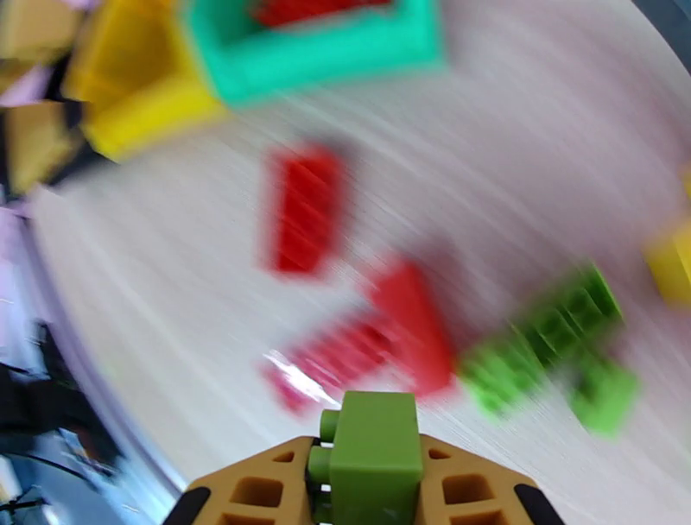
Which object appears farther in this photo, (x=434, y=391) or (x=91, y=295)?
(x=91, y=295)

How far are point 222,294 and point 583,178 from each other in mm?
215

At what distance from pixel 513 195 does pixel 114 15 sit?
1.071ft

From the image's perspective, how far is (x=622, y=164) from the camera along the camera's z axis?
0.144m

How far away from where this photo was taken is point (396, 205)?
7.11 inches

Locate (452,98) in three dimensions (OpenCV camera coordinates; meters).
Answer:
(0.050, -0.092, 0.172)

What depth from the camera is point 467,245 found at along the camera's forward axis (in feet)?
0.559

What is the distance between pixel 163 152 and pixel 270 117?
96 mm

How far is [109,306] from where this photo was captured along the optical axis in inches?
9.83

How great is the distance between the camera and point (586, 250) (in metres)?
0.152

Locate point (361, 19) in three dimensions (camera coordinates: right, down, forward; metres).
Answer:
(0.002, -0.118, 0.138)

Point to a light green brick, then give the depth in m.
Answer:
[371, 432], 0.074 m

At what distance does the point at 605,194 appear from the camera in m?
0.148

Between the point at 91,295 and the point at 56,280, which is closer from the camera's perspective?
the point at 91,295

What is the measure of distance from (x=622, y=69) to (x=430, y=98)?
0.126 m

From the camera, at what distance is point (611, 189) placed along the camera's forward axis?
147 millimetres

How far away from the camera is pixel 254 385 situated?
0.205m

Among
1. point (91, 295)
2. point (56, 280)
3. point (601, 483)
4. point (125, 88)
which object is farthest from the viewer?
point (56, 280)

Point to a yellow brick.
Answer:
[674, 259]
